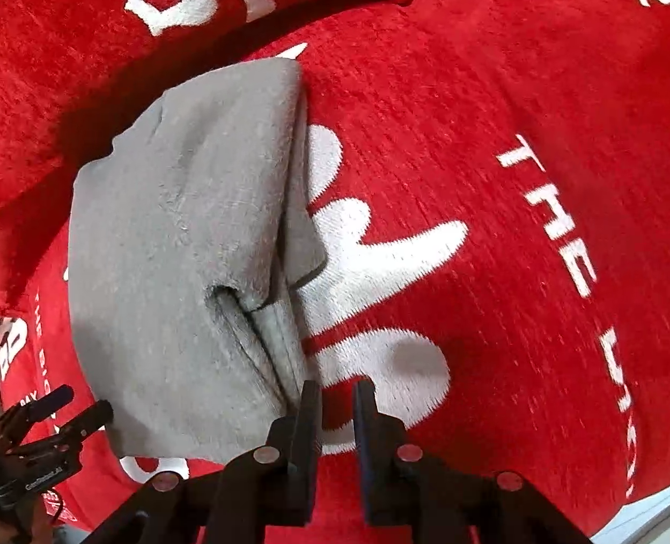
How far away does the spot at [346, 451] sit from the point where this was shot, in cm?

approx. 16.0 cm

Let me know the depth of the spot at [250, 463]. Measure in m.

approx. 0.070 m

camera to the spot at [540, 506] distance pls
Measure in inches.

approx. 2.0 in

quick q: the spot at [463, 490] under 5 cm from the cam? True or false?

false

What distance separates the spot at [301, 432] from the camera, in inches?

approx. 3.4 in

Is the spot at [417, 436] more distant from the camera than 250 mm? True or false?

false

